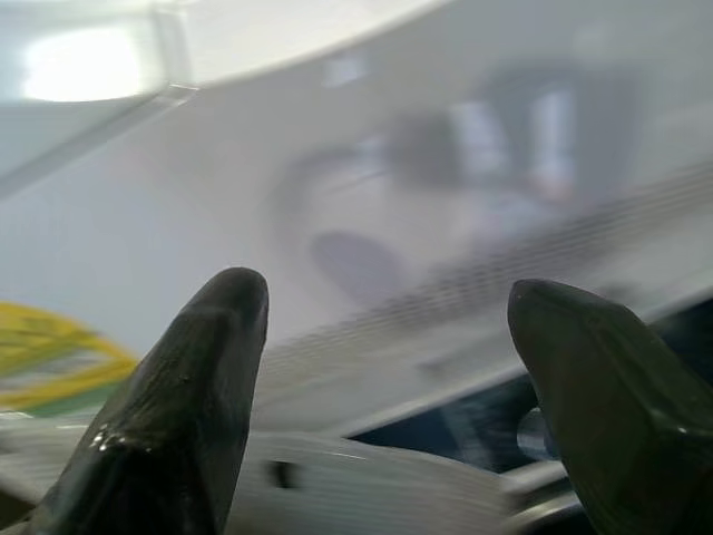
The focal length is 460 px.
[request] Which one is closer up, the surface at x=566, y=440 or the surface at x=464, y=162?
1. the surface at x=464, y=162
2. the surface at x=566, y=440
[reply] 2
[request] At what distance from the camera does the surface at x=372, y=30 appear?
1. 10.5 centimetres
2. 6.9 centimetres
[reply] 1
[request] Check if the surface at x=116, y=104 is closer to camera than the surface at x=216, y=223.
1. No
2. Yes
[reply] 2
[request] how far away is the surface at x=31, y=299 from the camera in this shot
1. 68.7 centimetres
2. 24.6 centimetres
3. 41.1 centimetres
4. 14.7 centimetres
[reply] 4
